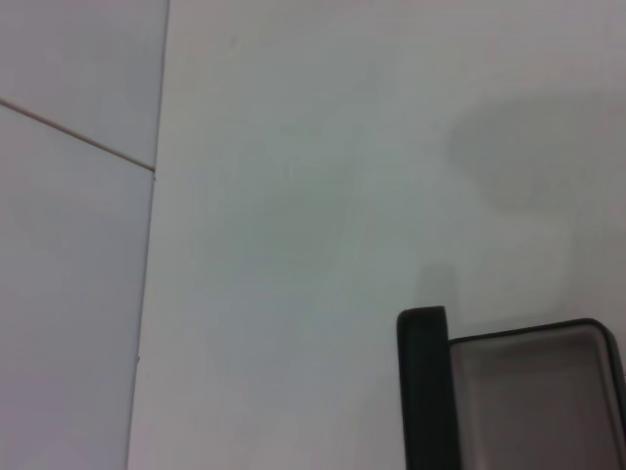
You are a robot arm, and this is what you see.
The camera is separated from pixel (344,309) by 30.4 centimetres.
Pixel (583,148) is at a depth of 24.9 centimetres.
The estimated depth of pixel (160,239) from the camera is 40.6 centimetres.
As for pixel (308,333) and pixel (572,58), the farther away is pixel (308,333).
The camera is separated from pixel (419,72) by 31.1 centimetres.
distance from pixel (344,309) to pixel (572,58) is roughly 15.6 centimetres
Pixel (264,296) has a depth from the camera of 33.9 centimetres.
